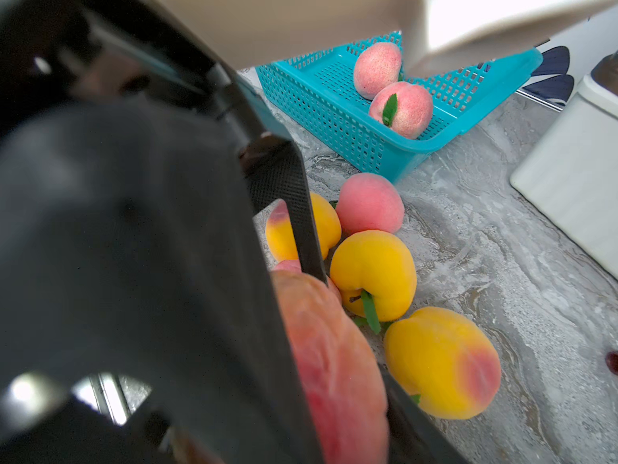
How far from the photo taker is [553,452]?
0.823 ft

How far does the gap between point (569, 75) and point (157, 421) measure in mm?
685

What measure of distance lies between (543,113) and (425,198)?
0.280 metres

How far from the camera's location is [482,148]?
1.410 ft

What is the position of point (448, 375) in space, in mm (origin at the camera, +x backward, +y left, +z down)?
(-204, -97, 95)

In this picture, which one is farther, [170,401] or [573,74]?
[573,74]

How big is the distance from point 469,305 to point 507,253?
86 millimetres

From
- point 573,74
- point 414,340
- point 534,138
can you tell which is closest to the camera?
point 414,340

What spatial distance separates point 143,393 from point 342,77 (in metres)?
0.543

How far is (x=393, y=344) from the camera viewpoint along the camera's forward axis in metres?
0.237

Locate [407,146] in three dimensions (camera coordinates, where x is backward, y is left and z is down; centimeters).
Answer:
(-27.3, -9.4, -7.9)

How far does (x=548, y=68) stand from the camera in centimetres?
49.7

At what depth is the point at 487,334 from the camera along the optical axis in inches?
11.62

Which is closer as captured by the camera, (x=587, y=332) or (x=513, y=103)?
(x=587, y=332)

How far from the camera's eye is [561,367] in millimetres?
284

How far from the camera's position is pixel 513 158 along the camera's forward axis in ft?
1.382

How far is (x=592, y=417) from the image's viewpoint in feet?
0.872

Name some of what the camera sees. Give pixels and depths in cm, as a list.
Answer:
- blushed yellow peach [441,363]: 20.8 cm
